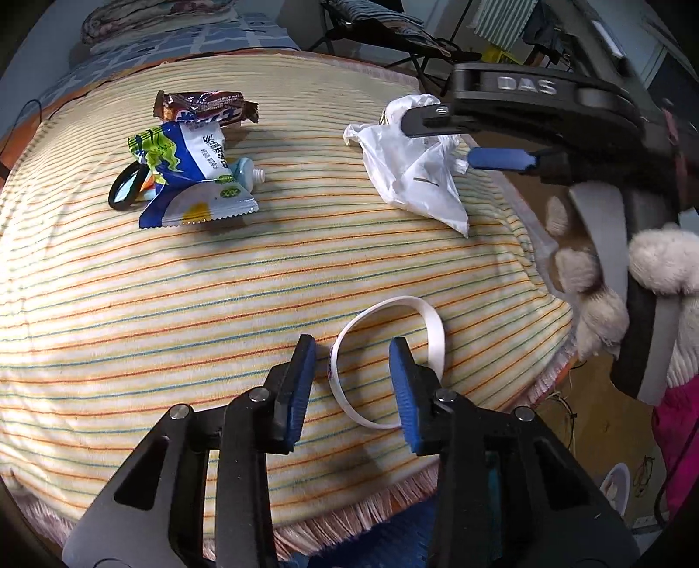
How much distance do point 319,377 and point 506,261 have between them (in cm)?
17.3

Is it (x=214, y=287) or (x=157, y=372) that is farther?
(x=214, y=287)

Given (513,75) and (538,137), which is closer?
(513,75)

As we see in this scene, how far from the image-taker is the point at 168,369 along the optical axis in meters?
0.096

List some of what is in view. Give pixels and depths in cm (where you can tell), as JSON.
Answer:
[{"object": "brown candy wrapper", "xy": [205, 107], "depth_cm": 13.2}, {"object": "white ring", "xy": [430, 321]}, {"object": "small tube", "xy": [247, 173], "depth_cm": 14.3}, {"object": "dark round ring", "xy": [127, 192]}, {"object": "blue basket", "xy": [393, 542]}, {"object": "striped blanket", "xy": [175, 297], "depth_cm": 11.2}]

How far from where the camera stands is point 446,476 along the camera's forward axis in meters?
0.047

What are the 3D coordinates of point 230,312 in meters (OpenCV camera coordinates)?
(-0.057, 0.017, 0.118)

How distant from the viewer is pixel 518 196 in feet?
0.924

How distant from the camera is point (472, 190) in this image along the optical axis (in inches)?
9.21

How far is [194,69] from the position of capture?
22.3cm

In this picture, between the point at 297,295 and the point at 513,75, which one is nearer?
the point at 513,75

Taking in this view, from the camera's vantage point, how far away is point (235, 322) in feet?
0.382

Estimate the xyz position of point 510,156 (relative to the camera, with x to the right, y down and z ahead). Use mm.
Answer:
(120, -90, 162)

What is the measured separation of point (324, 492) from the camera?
90mm

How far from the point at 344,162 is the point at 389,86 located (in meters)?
0.245

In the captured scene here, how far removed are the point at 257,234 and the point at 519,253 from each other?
210mm

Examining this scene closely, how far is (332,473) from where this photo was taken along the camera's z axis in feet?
0.312

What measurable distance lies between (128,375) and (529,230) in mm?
352
